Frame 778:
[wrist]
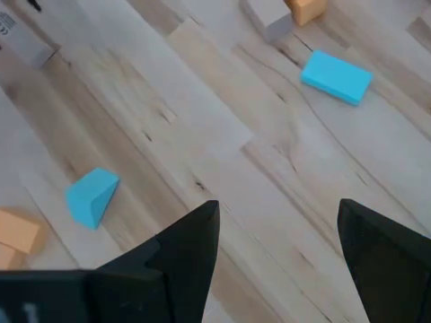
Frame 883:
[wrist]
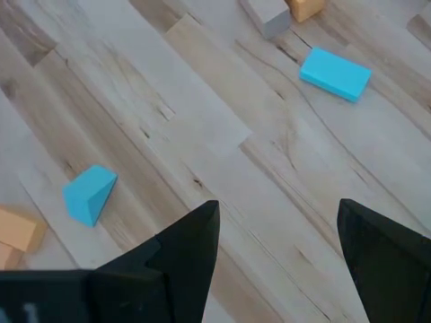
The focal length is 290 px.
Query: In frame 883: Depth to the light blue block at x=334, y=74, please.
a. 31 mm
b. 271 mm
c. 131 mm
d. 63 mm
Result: b
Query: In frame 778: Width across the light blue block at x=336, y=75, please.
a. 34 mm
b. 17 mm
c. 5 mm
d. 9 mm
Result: a
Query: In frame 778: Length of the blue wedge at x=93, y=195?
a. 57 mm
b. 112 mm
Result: a
